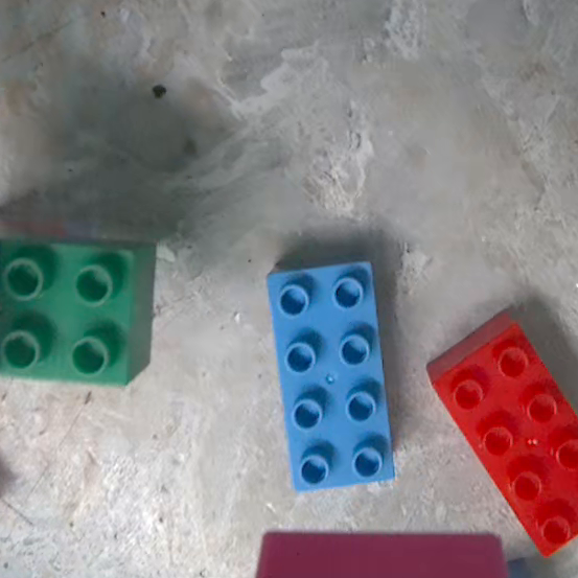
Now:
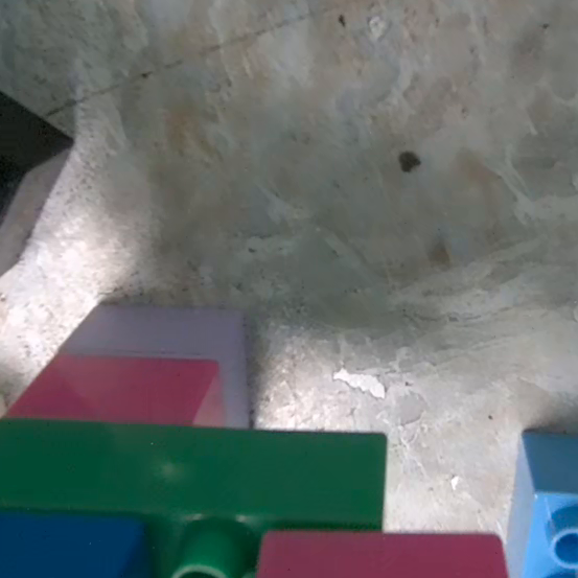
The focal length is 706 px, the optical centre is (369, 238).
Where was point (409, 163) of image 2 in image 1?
[159, 92]
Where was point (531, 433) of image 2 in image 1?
[279, 263]
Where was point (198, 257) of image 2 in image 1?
[37, 182]
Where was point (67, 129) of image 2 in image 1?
out of view
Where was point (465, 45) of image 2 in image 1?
[177, 15]
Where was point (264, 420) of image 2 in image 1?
hidden
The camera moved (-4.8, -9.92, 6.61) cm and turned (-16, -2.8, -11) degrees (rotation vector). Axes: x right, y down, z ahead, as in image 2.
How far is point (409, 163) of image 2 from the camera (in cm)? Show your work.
In image 1: (159, 92)
Lens distortion: small, but non-square pixels can throw off triangulation
Depth ≈ 13.6 cm
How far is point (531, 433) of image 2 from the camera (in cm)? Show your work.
In image 1: (279, 263)
Lens distortion: small, but non-square pixels can throw off triangulation
Depth ≈ 15.4 cm
